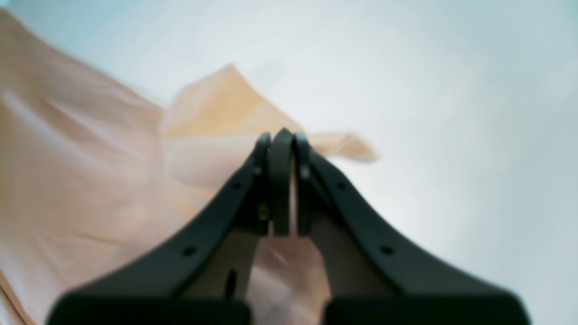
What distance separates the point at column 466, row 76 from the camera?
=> 0.229m.
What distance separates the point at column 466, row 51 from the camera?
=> 0.234m.
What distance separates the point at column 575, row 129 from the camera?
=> 0.208m.
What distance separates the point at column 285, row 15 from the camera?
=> 0.265m.
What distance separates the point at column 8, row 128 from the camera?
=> 0.266m.
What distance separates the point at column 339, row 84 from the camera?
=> 0.243m.
